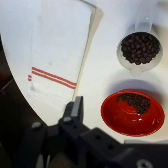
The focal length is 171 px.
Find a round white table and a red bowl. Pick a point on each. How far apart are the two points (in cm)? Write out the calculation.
Round white table: at (97, 77), depth ≈ 47.8 cm
Red bowl: at (125, 124), depth ≈ 51.8 cm
Offset in the image plane ≈ 16.4 cm
Depth offset = 51.8 - 47.8 = 4.0 cm
Distance = √(offset in the image plane² + depth offset²) = √(16.4² + 4.0²) = 16.9 cm
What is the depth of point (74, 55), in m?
0.443
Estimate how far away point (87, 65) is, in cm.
46.0
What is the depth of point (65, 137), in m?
0.111
